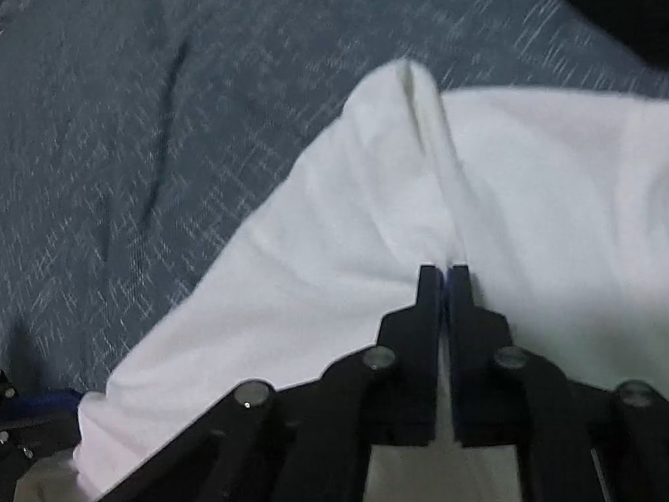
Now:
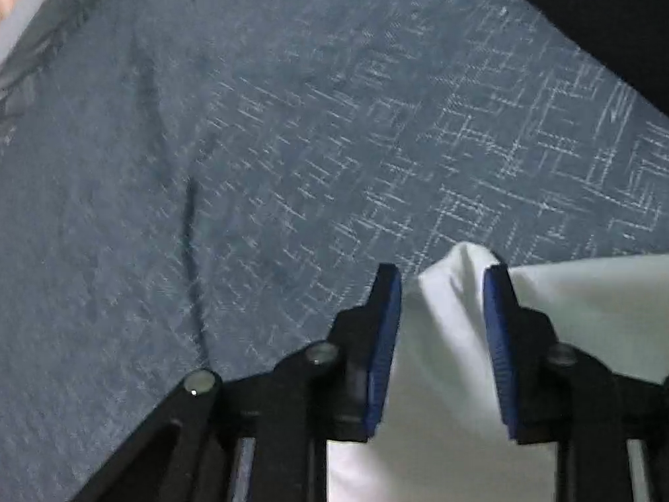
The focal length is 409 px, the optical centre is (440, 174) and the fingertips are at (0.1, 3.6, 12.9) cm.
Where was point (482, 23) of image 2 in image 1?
out of view
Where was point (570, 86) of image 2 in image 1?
out of view
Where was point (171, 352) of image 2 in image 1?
[129, 170]
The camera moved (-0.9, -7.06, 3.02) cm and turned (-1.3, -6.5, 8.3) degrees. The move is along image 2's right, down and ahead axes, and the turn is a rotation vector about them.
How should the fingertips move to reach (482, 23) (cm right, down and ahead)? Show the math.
Same point in image 1: out of view, so can't triangulate
Estimated depth: about 19.4 cm
Right of the camera: about 2.1 cm
Down from the camera: about -7.5 cm
Offset = (right, down, depth) - fingertips = (2.1, -7.5, 19.4) - (0.1, 3.6, 12.9) = (2.0, -11.1, 6.5) cm
Is that point where the fingertips would close? no
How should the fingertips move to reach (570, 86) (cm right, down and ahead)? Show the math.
Same point in image 1: out of view, so can't triangulate
Estimated depth: about 16.2 cm
Right of the camera: about 5.4 cm
Down from the camera: about -3.6 cm
Offset = (right, down, depth) - fingertips = (5.4, -3.6, 16.2) - (0.1, 3.6, 12.9) = (5.3, -7.2, 3.3) cm
Is that point where the fingertips would close? no
